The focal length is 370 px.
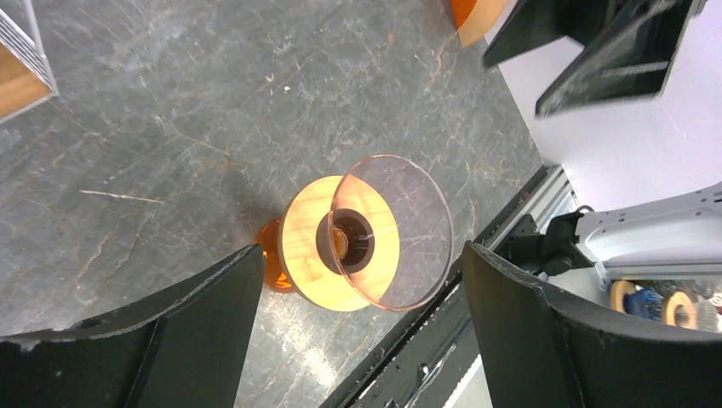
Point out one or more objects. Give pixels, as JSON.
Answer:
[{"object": "ring", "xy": [299, 254]}]

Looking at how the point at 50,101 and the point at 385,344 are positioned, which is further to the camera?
the point at 385,344

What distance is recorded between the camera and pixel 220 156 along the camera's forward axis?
41.5 cm

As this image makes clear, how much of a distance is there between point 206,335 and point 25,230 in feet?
1.085

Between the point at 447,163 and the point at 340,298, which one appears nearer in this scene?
the point at 340,298

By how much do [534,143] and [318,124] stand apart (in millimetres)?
539

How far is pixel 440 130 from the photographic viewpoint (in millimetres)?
639

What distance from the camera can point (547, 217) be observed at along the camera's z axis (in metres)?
0.784

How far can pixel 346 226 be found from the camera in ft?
1.099

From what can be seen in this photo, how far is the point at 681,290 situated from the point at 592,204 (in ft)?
1.047

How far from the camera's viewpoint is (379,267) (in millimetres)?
329

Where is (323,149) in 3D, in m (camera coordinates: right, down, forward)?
(-0.059, -0.075, 0.495)

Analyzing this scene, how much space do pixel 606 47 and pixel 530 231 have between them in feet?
1.772

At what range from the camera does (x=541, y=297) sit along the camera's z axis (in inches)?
3.47

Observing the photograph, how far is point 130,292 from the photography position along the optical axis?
1.133 ft

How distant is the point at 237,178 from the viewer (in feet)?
1.387

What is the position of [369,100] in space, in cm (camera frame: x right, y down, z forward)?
(0.5, -15.8, 55.8)

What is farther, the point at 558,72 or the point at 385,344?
the point at 558,72
